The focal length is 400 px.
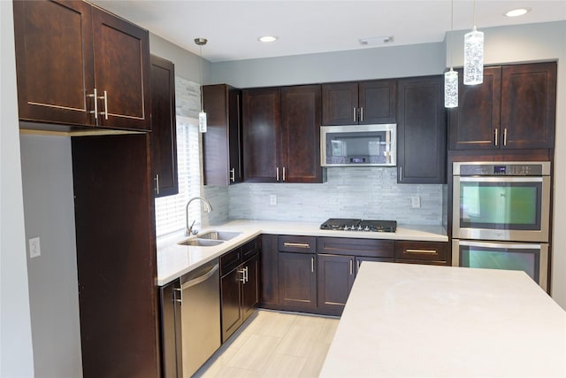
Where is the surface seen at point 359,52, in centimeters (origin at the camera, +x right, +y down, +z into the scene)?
(73, -129, 379)

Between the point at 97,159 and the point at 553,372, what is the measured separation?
242cm

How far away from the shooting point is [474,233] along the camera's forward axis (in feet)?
10.9

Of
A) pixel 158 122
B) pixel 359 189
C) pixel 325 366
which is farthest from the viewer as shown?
pixel 359 189

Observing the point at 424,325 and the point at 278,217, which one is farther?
the point at 278,217

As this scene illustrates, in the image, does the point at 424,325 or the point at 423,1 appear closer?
the point at 424,325

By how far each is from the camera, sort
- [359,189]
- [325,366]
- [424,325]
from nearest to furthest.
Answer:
[325,366]
[424,325]
[359,189]

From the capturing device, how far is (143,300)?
2361mm

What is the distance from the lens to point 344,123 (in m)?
3.85

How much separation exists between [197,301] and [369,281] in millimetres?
1225

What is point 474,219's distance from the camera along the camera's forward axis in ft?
10.9

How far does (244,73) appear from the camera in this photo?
4113mm

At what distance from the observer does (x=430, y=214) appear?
157 inches

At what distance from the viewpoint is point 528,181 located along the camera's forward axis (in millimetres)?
3209

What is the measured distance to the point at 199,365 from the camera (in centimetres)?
279

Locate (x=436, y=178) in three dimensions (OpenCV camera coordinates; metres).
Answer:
(1.39, -0.10, 3.62)

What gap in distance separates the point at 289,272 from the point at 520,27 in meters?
2.84

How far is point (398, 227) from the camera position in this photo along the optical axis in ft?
12.6

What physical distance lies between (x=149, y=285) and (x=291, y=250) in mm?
1727

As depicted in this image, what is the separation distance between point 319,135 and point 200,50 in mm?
1385

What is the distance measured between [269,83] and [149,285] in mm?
2447

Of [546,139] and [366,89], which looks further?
[366,89]

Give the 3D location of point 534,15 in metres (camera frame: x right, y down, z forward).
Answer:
(1.86, -1.28, 2.96)
